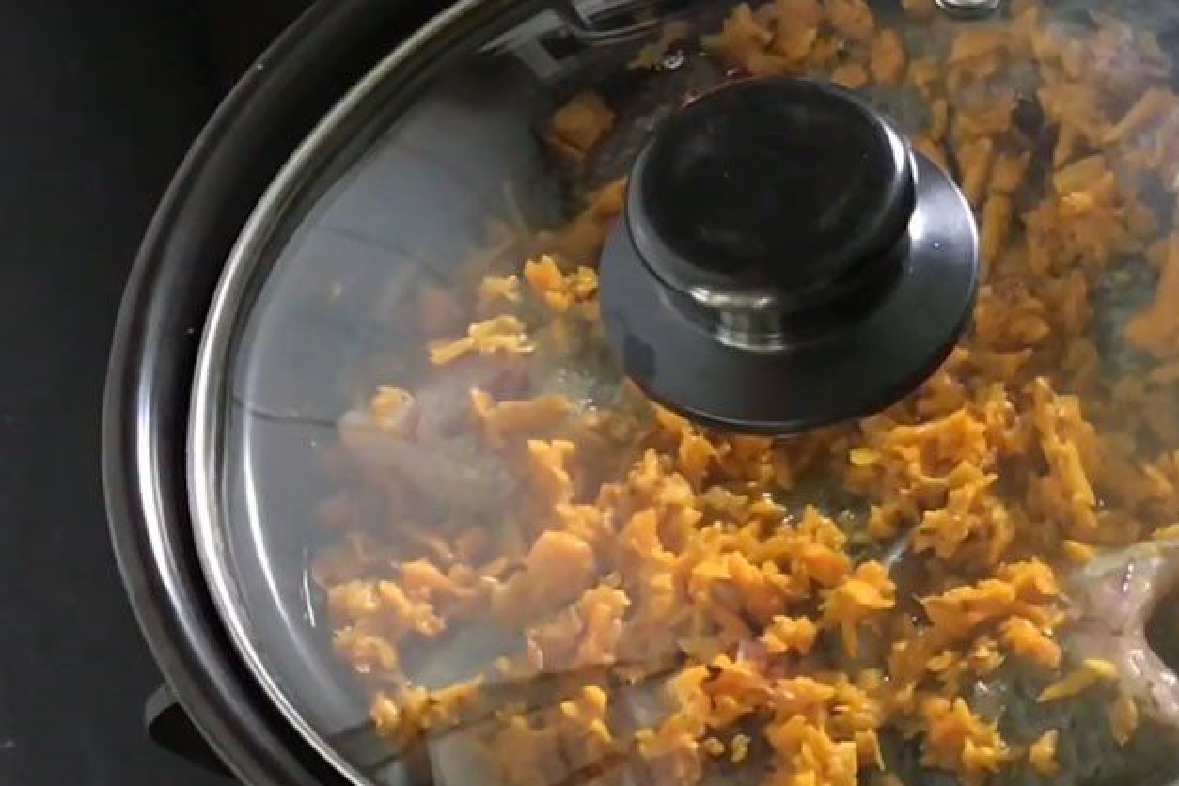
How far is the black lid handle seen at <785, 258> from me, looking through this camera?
Approx. 44.3cm.
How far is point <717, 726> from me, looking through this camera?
Approx. 45.3cm.
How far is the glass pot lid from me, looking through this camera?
Approx. 45.7cm.
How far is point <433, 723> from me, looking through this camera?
Approx. 46.4cm.
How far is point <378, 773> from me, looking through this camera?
Approx. 45.7cm.
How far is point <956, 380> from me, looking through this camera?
Approx. 46.7cm.
